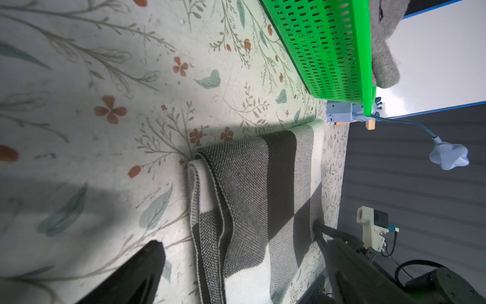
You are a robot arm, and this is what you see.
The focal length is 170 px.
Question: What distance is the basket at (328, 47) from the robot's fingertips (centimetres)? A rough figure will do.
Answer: 22 cm

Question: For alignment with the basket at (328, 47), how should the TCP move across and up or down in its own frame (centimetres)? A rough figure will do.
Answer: 10 cm right, 10 cm up

